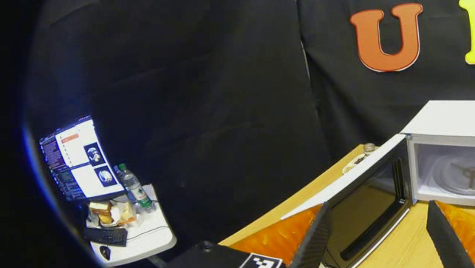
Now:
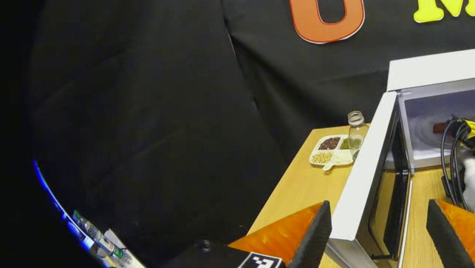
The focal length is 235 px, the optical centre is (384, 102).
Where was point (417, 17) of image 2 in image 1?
[468, 58]
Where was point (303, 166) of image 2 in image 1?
[335, 174]
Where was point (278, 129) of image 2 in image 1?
[333, 138]
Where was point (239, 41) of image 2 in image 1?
[312, 58]
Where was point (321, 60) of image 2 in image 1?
[378, 86]
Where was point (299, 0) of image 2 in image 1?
[364, 28]
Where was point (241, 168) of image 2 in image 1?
[291, 162]
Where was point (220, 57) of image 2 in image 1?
[292, 69]
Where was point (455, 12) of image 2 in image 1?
out of view
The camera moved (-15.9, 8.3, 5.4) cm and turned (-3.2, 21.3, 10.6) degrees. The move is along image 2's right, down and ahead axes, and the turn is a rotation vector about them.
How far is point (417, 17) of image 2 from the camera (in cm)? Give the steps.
Match in image 1: (468, 58)
Lens distortion: too large to triangulate
Depth ≈ 79.6 cm
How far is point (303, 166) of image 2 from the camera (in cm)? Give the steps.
Match in image 1: (335, 174)
Lens distortion: too large to triangulate
Depth ≈ 63.0 cm
